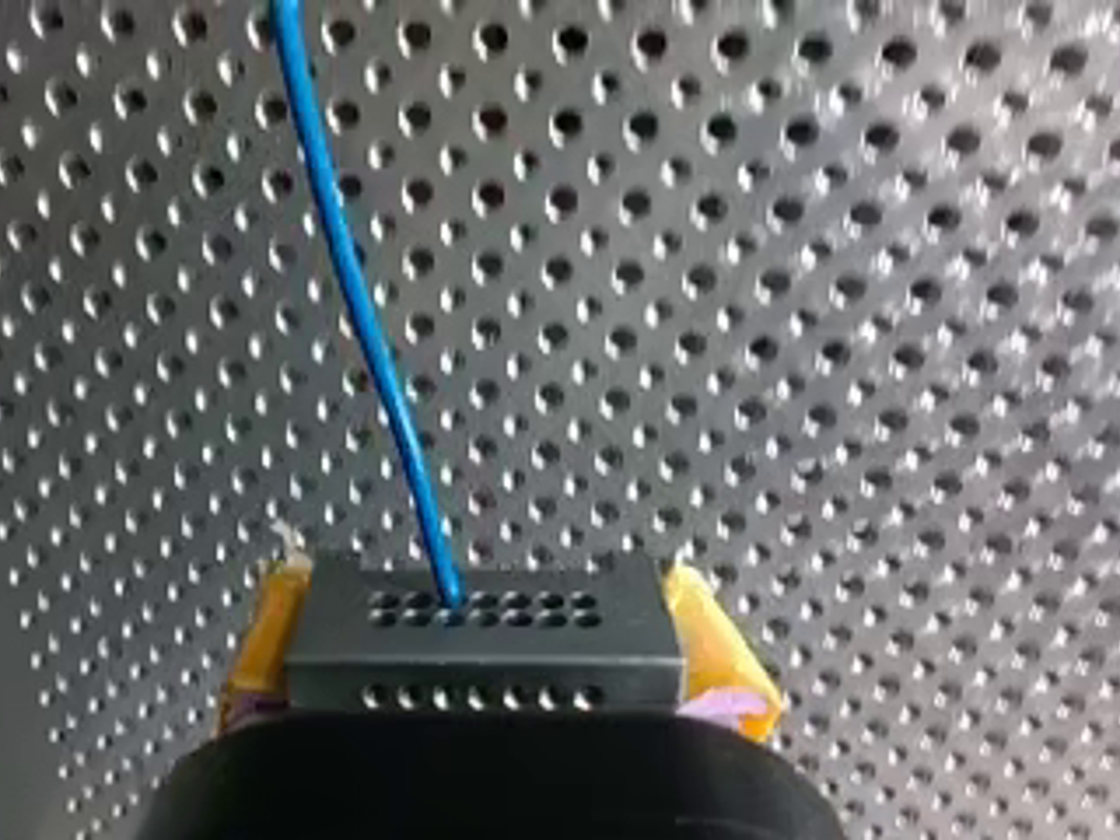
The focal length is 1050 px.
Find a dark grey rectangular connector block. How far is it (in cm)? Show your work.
Pixel: (554, 642)
Opposite edges: (299, 631), (673, 631)
Apparent span = 673 − 299 = 374 px
Real span ≈ 3.9 cm
Depth = focal length × real span ÷ apparent span = 1050 × 3.9 ÷ 374 = 10.9 cm
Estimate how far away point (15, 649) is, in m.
0.408
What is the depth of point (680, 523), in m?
0.340
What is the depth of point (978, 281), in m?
0.288
